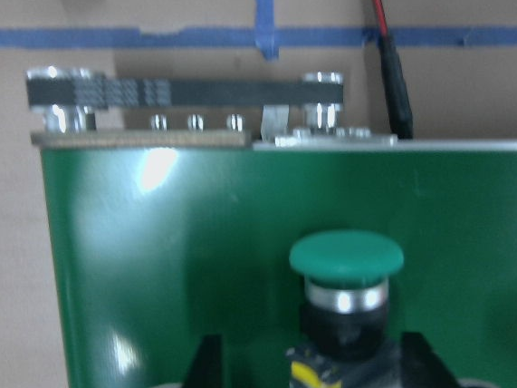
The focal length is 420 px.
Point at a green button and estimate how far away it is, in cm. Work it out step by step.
Pixel: (335, 258)
Edge pixels: (290, 259), (403, 259)
Span in the image = 403 - 290 = 113 px
Real span ≈ 4.1 cm
Distance from the camera = focal length · real span / span in the image = 420 · 4.1 / 113 = 15.2 cm
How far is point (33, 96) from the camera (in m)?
0.150
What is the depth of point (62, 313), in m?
0.166
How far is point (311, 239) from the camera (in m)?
0.158
